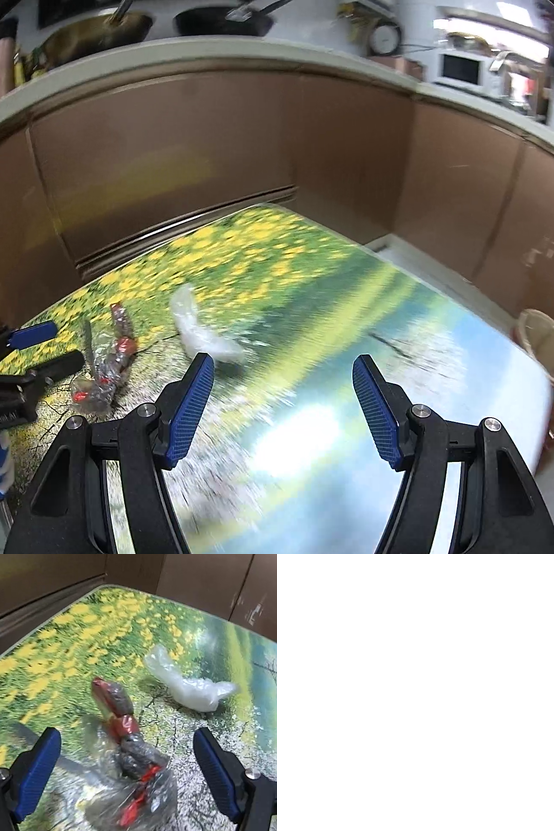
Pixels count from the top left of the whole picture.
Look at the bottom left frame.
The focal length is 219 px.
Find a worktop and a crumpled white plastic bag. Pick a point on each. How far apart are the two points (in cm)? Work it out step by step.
Worktop: pixel (67, 645), depth ≈ 27.4 cm
Crumpled white plastic bag: pixel (189, 686), depth ≈ 21.2 cm
Difference in the image plane ≈ 14.9 cm
Depth difference = 27.4 − 21.2 = 6.2 cm
Total distance = √(difference in the image plane² + depth difference²) = √(14.9² + 6.2²) = 16.1 cm
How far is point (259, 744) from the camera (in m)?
0.198
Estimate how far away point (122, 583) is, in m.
0.779
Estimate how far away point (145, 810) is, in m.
0.128
